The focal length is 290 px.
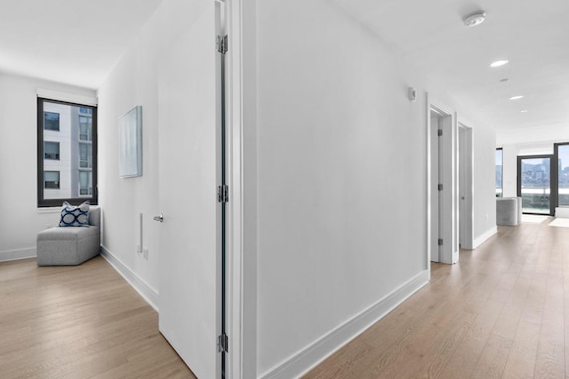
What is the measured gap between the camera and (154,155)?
99.8 inches

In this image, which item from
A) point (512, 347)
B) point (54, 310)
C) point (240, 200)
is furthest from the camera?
point (54, 310)

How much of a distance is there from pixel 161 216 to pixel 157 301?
3.09ft

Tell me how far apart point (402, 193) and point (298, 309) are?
170cm

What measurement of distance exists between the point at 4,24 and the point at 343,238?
12.5 ft

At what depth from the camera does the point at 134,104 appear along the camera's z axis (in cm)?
300

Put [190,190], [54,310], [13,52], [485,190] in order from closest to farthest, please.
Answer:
[190,190] → [54,310] → [13,52] → [485,190]

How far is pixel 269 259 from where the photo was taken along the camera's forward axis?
162cm

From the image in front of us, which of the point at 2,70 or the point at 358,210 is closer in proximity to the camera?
the point at 358,210

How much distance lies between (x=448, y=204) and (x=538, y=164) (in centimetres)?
836

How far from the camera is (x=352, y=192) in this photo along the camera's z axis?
7.27 feet

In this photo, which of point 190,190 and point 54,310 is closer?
point 190,190

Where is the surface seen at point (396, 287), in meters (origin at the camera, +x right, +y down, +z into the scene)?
(1.05, 0.92, 2.79)

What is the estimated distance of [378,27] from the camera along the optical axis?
2.42 m

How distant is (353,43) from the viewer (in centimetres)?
224

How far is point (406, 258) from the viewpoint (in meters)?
2.97

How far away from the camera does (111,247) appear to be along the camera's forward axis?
3.87 m

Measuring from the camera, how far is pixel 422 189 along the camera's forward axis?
10.7 ft

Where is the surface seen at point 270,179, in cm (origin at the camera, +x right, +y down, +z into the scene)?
(-8, -6, 162)

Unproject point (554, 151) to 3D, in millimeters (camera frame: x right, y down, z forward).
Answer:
(8443, -1186, 9384)

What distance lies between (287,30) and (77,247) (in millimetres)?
3914

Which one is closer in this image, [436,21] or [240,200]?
[240,200]

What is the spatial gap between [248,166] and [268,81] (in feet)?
1.67
